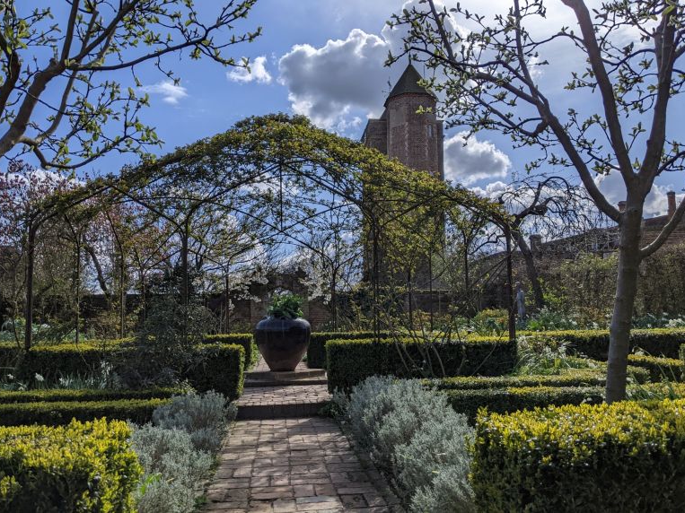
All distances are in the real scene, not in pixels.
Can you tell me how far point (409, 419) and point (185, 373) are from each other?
4.03 meters

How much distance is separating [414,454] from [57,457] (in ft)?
6.94

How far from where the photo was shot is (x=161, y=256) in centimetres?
1146

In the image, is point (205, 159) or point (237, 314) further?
point (237, 314)

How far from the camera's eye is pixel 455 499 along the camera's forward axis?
9.91ft

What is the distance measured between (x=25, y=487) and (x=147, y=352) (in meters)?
4.59

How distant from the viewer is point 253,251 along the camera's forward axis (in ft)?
45.7

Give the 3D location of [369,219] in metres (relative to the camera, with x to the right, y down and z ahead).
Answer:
(0.39, -0.54, 8.35)

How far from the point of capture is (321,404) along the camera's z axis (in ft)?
24.9

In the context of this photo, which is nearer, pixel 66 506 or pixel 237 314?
pixel 66 506

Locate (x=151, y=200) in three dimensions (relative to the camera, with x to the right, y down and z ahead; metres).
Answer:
(-2.95, -0.87, 8.95)

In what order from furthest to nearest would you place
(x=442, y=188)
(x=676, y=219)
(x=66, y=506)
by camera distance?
(x=442, y=188), (x=676, y=219), (x=66, y=506)

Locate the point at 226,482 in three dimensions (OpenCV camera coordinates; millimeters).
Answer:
(-917, 1787, 4595)

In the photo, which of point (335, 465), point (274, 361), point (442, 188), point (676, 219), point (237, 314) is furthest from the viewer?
point (237, 314)

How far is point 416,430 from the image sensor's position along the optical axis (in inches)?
169

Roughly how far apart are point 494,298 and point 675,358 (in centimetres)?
1084

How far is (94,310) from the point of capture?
15936 millimetres

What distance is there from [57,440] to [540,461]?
2320 mm

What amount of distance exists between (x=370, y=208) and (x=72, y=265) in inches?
286

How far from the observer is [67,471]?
2.49 m

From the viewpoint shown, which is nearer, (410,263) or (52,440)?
(52,440)

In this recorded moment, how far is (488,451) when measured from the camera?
2.73 meters

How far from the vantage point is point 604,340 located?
9718mm
